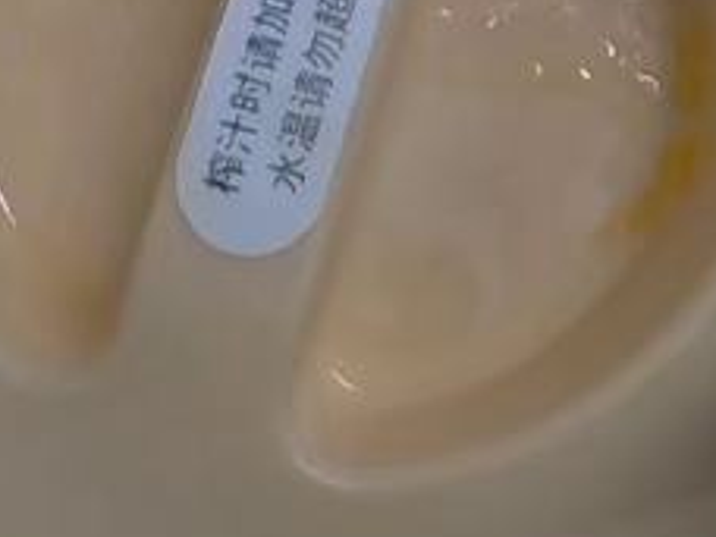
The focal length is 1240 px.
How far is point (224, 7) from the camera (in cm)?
10.3
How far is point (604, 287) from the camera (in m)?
0.108
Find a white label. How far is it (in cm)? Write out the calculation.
Position in the image: (299, 29)
Edges: (228, 5), (371, 50)
Apparent span = √((371 − 228)² + (50 − 5)²) = 150 px
Actual span ≈ 1.3 cm
Distance = focal length × actual span / apparent span = 1240 × 1.3 / 150 = 10.7 cm
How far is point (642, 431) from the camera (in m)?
0.100
